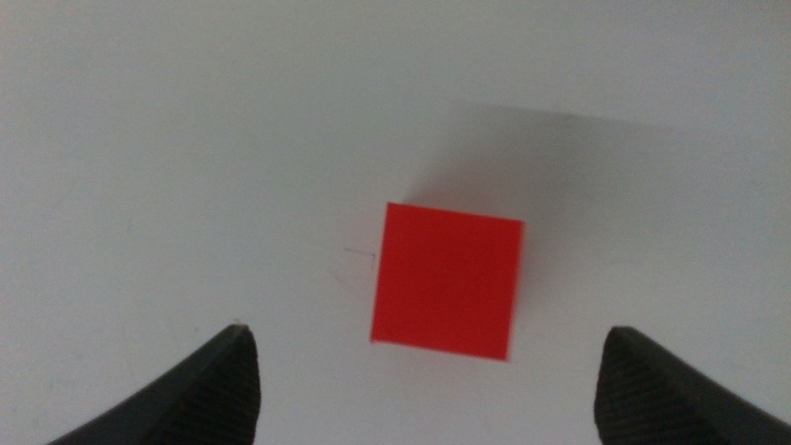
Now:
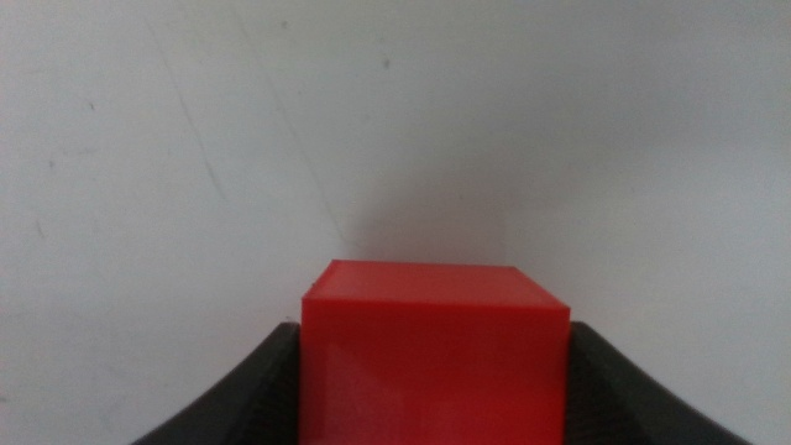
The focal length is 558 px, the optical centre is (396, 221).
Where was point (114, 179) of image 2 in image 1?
[81, 391]
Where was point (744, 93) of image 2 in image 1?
[471, 411]
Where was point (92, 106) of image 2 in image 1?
[77, 346]
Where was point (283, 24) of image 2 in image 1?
[194, 318]
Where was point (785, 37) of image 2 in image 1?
[503, 380]
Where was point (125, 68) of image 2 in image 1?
[99, 328]
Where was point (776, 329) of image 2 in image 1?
out of view
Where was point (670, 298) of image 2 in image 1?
out of view
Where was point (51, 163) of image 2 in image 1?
[48, 374]
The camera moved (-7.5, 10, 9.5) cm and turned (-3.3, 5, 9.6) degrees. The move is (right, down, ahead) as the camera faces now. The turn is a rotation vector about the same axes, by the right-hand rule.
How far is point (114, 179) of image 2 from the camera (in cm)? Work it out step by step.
Same point in image 1: (81, 391)
Lens distortion: small
With the camera's turn undone = (81, 391) rotated by (3.3, -5, -9.6) degrees = (52, 420)
Disparity in y = 420 − 179 = 241 px
Pixels from centre = 420 − 221 = 199 px
Depth = (focal length × move down − pixels from centre × move ahead) / disparity = (558 × 10 − 199 × 9.5) / 241 = (5580 − 1890.5) / 241 = 3689.5 / 241 = 15.3 cm
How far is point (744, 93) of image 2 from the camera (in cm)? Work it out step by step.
Same point in image 1: (471, 411)
Lens distortion: small
With the camera's turn undone = (471, 411) rotated by (3.3, -5, -9.6) degrees = (448, 364)
Disparity in x = 448 − 744 = -296 px
Pixels from centre = 448 − 396 = 52 px
Depth = (focal length × move right − pixels from centre × move ahead) / disparity = (558 × (-7.5) − 52 × 9.5) / (-296) = (-4185 − 494) / (-296) = -4679 / (-296) = 15.8 cm
